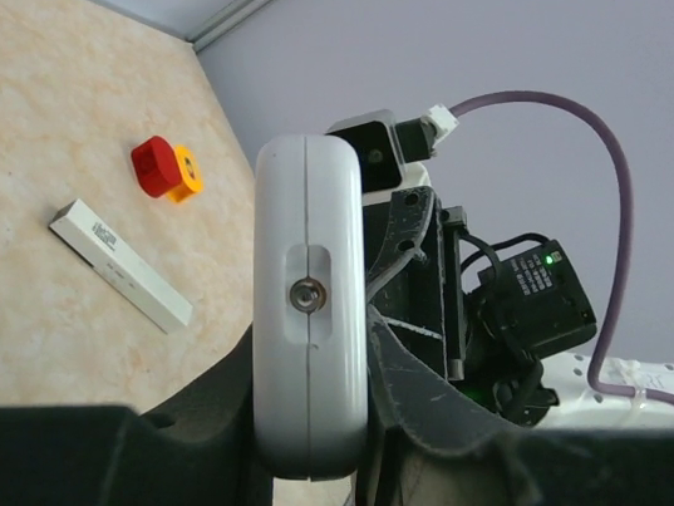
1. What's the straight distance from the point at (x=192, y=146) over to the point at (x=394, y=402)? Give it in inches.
They're about 27.8 in apart.
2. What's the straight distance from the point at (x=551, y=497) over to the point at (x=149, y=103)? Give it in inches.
They're about 28.7 in apart.
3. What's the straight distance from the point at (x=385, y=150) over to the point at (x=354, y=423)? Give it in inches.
They're about 9.7 in apart.
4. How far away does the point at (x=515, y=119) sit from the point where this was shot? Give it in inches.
It's roughly 32.1 in from the lens.
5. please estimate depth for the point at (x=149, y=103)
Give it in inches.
About 27.0 in from the camera.
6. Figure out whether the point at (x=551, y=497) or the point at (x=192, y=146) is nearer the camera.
The point at (x=551, y=497), I think.
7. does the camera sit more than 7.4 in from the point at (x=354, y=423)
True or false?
false
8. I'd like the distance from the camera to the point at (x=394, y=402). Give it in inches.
It's roughly 3.3 in from the lens.
